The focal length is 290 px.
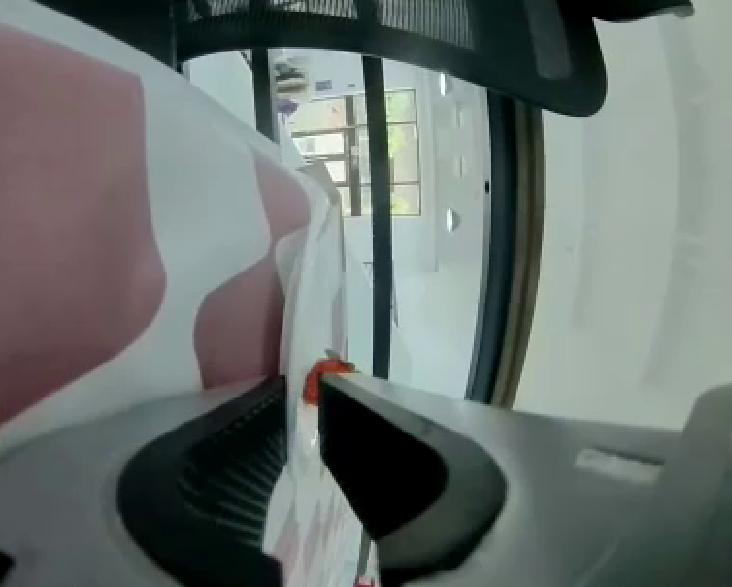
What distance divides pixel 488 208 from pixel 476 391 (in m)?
0.34

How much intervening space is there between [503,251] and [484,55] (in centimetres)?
30.6

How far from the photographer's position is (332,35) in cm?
19.5

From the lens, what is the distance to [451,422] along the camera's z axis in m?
0.08

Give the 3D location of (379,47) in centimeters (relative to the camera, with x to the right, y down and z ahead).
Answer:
(2.4, -21.3, 20.8)

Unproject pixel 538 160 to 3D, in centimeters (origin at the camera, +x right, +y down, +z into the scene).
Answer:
(27.4, -18.9, 41.1)

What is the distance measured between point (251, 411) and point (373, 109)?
18.35 inches

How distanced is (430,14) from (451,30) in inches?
0.96

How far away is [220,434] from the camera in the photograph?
7.2 cm

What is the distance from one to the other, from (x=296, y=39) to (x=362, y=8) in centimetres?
6.7

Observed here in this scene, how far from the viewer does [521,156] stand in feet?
1.34

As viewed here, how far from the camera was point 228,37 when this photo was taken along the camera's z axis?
0.561 ft

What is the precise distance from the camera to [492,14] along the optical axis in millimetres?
208

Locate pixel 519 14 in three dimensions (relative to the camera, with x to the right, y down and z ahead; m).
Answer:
(0.174, -0.261, 0.210)

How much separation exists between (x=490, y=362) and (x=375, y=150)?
422mm

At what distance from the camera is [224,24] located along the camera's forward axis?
0.537 ft

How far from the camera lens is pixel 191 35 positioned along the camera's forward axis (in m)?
0.16

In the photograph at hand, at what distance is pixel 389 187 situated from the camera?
460 mm
